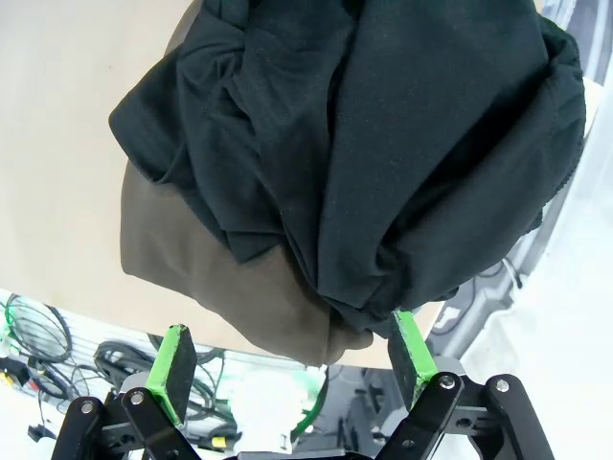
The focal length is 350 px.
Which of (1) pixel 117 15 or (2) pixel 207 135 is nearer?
(2) pixel 207 135

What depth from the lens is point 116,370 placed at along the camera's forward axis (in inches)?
27.41

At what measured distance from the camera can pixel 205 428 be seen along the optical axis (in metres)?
0.870

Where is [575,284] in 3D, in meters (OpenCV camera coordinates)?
(1.111, 0.186, 1.133)

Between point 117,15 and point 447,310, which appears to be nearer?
point 117,15

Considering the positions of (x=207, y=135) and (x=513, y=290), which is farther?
(x=513, y=290)

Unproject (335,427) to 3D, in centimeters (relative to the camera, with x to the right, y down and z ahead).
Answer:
(20.3, 132.0, 219.9)

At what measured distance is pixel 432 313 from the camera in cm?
48.2

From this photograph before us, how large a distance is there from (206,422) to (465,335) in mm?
1411

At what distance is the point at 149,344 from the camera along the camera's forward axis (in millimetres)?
716

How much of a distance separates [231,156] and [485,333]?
178.2 centimetres

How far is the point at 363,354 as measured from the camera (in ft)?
1.709

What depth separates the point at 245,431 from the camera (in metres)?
0.618

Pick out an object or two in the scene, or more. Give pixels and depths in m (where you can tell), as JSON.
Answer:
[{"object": "black garment", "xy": [383, 144]}, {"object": "dark brown garment", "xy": [231, 288], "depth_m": 0.187}]

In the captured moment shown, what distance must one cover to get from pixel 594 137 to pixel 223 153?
1630 mm

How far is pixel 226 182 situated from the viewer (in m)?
0.159

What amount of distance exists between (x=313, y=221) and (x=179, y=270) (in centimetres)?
11.4

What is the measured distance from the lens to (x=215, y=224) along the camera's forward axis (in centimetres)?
17.7
